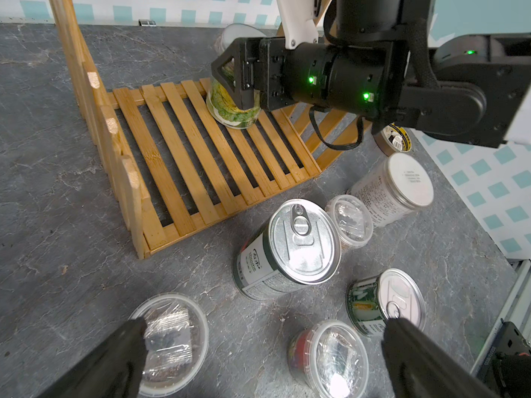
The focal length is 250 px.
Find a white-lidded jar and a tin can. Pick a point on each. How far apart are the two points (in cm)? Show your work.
White-lidded jar: at (395, 190), depth ~ 35.0 cm
Tin can: at (385, 297), depth ~ 31.0 cm
Offset in the image plane ~ 12.7 cm
Depth offset = 35.0 - 31.0 = 4.0 cm
Distance = sqrt(offset in the image plane**2 + depth offset**2) = sqrt(12.7**2 + 4.0**2) = 13.3 cm
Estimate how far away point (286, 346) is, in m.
0.297
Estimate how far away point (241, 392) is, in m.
0.261
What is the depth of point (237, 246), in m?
0.327
